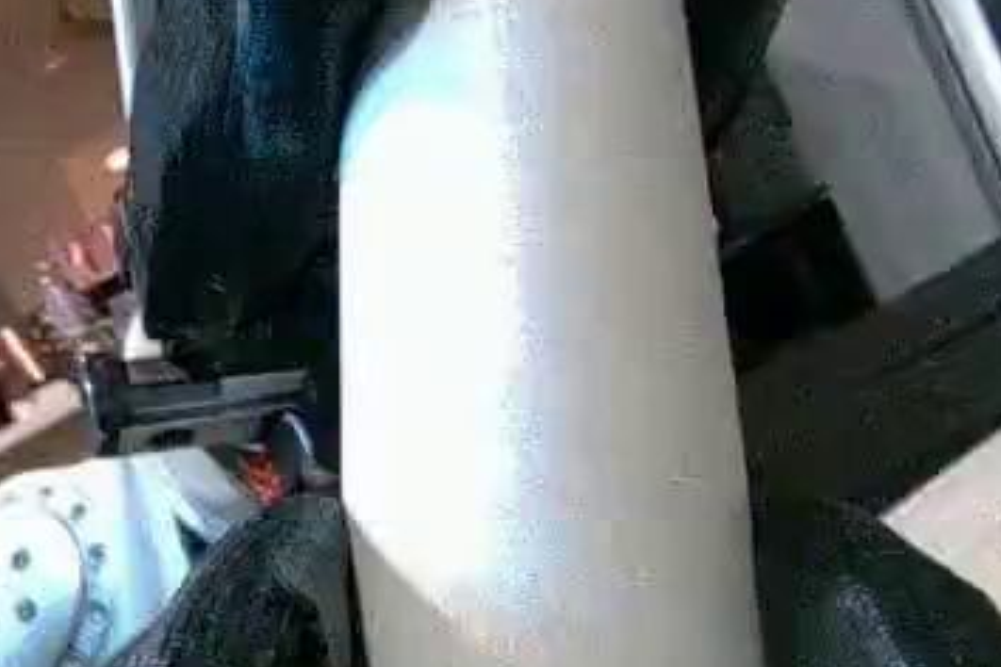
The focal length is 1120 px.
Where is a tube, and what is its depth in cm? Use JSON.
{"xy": [547, 462], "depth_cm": 9.9}
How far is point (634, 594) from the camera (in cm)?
9.6
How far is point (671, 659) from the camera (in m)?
0.095
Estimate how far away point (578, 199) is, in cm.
10.5
